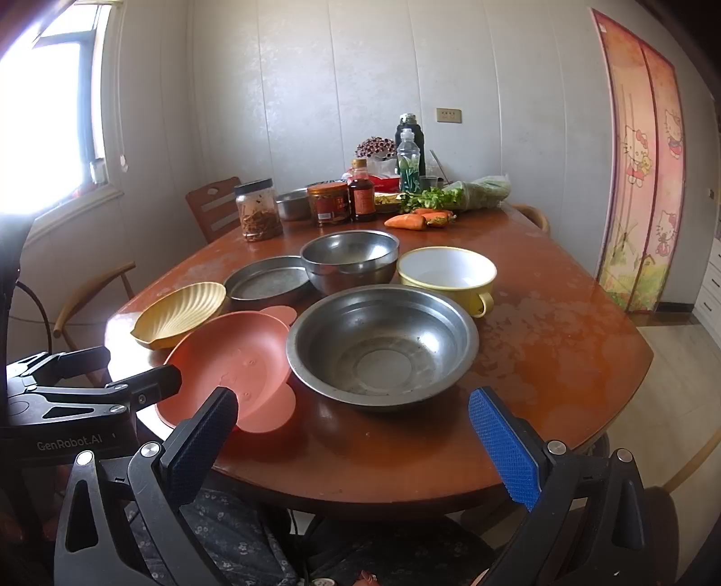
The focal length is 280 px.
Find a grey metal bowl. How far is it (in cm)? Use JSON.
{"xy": [376, 346], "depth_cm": 25.8}
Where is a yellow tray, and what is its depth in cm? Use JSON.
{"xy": [163, 324], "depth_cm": 32.5}
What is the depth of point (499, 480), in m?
0.134
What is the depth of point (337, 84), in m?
1.034
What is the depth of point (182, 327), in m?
0.315
